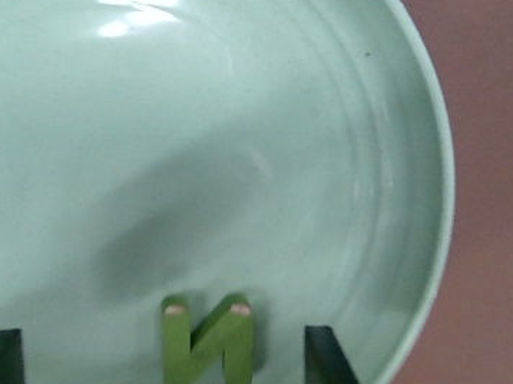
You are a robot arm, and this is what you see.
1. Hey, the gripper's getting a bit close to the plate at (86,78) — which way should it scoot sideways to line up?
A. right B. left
B.
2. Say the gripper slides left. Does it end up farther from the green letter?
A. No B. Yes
B.
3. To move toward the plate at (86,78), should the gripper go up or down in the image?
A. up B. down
A.
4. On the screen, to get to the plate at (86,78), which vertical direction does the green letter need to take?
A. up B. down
A.
